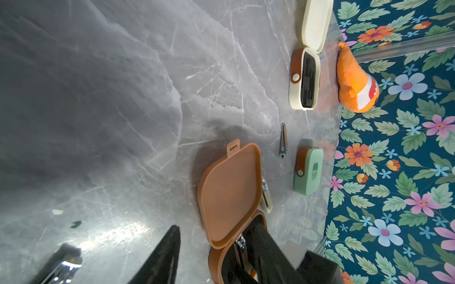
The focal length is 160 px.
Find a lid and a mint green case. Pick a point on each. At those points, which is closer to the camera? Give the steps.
Lid: pixel (229, 189), depth ≈ 20.2 cm
Mint green case: pixel (307, 179), depth ≈ 35.7 cm
Depths: 20.2 < 35.7
Closer to the camera: lid
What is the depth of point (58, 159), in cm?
10.0
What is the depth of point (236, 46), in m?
0.196
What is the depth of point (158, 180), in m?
0.147
